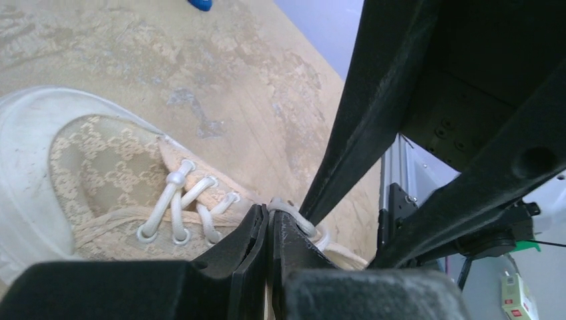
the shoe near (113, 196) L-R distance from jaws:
3 inches to the left
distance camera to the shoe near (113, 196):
6 inches
